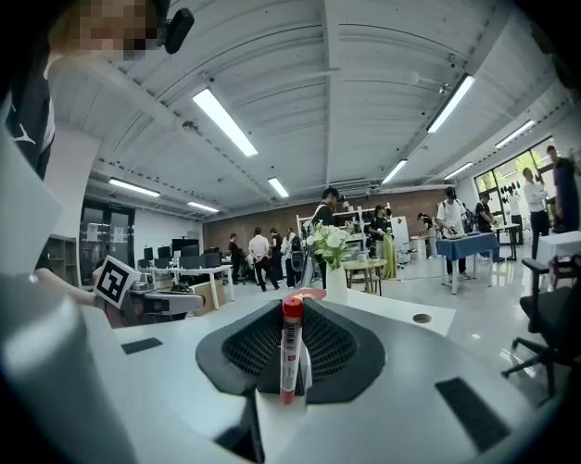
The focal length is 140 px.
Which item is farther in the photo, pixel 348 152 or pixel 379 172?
pixel 379 172

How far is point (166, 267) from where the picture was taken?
8.268 feet

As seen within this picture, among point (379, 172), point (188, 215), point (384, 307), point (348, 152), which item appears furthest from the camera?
point (188, 215)

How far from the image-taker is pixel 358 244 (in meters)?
3.886

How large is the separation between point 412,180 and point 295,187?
4176mm

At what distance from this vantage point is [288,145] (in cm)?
239.5

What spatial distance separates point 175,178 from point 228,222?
2.457 meters

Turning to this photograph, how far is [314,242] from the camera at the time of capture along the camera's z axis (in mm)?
497

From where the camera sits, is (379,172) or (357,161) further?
(379,172)

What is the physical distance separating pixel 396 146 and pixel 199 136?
12.787ft

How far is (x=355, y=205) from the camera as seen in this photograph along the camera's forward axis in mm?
4161

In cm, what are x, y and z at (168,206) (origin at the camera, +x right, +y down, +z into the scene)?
(-423.8, -88.5, 391.0)

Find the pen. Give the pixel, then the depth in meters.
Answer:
(289, 351), 0.097 meters

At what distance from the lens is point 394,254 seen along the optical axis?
274.5 centimetres

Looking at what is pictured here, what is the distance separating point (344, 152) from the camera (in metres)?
2.693

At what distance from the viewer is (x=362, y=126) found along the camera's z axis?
1.925 m

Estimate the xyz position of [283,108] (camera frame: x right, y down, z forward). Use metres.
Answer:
(-0.108, -1.726, 1.576)

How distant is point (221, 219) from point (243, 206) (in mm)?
981
